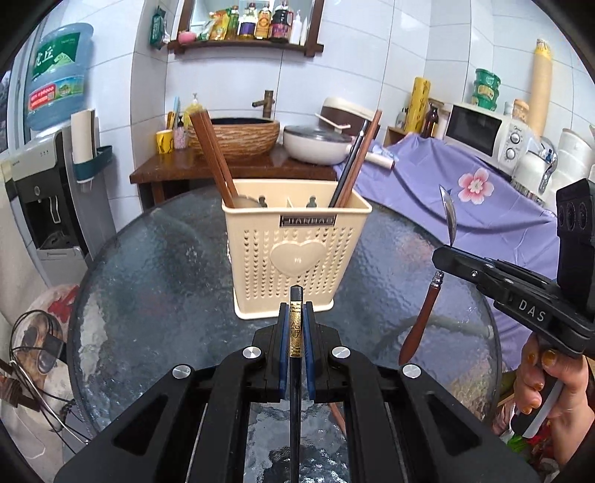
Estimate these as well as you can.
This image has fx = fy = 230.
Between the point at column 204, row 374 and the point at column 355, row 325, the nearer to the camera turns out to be the point at column 204, row 374.
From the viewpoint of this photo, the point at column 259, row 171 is 76.5 cm away.
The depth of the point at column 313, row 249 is 22.9 cm.
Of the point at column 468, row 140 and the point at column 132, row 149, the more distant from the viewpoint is the point at column 468, row 140.
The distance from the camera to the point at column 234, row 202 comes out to 18.6 cm.
